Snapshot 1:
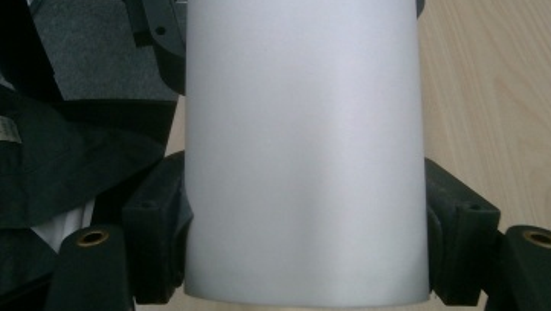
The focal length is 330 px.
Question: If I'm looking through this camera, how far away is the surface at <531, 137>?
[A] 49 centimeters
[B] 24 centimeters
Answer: [B]

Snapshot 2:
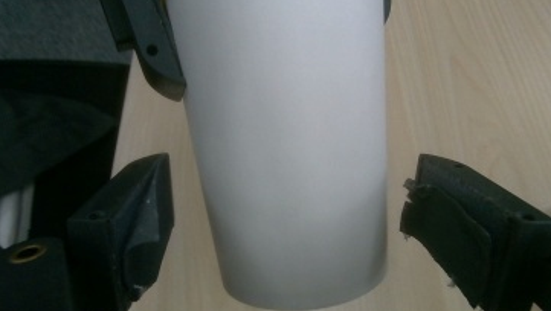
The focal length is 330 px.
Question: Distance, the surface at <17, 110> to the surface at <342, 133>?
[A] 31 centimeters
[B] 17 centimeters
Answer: [A]

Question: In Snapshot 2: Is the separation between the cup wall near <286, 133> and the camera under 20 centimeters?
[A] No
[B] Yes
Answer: [B]

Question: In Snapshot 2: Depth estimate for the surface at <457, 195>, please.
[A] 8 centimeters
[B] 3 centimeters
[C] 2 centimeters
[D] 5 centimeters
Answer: [A]

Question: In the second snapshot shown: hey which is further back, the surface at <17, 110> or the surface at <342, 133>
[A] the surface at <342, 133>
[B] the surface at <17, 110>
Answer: [B]

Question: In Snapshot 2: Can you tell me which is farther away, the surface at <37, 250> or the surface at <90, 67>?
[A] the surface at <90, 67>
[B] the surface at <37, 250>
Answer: [A]

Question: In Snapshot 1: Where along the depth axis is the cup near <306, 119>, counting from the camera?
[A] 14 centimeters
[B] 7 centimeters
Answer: [B]

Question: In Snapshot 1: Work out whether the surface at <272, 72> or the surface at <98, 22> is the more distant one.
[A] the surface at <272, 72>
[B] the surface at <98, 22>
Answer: [B]

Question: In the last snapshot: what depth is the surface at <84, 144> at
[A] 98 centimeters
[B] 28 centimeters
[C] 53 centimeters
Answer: [B]

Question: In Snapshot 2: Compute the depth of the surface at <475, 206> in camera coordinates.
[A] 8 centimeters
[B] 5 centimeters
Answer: [A]

